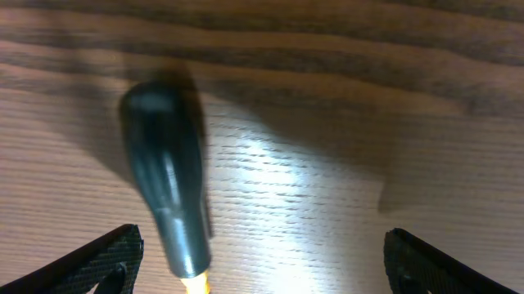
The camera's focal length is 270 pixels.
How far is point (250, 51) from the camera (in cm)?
7.9
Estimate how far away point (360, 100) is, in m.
0.084
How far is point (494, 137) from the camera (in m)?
0.088
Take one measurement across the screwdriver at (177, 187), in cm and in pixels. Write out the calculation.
Physical span ≈ 2.0 cm
Endpoints: (142, 194), (202, 183)
Span in the image = √((202 − 142)² + (194 − 183)²) = 61 px
